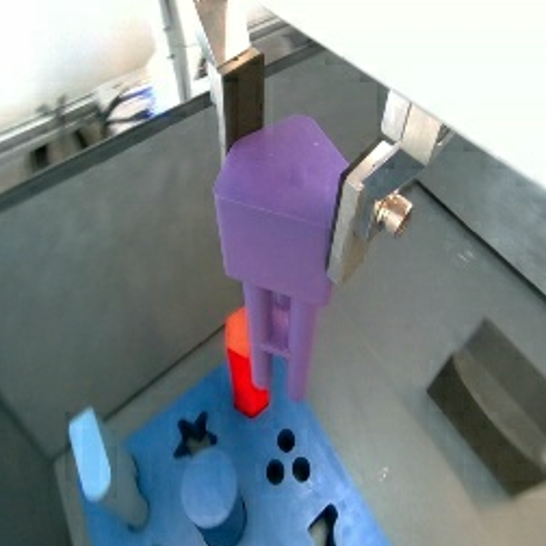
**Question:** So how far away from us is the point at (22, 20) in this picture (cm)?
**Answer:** 64.6 centimeters

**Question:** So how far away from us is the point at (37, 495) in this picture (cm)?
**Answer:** 34.4 centimeters

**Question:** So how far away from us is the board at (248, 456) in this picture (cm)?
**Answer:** 34.6 centimeters

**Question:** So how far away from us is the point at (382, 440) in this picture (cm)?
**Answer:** 40.4 centimeters

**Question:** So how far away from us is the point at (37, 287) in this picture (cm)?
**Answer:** 36.7 centimeters

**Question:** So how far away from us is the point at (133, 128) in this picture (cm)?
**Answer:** 39.9 centimeters

